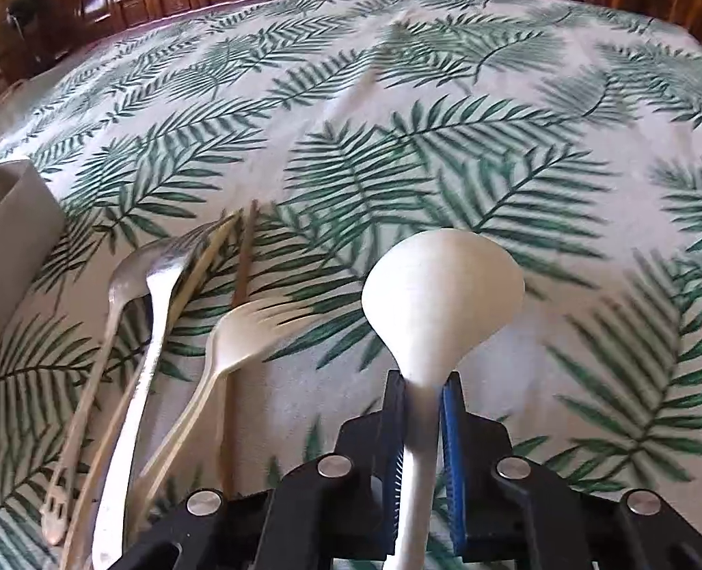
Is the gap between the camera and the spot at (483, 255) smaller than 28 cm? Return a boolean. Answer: true
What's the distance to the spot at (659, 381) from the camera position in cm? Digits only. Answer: 12
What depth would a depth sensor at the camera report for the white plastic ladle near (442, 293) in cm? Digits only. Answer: 12
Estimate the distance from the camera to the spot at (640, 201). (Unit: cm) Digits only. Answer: 17
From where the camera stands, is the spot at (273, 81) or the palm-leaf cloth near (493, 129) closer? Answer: palm-leaf cloth near (493, 129)
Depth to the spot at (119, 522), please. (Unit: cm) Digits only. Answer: 11
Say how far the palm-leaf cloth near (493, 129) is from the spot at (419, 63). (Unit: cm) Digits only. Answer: 11
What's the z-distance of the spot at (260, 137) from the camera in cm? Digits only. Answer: 26
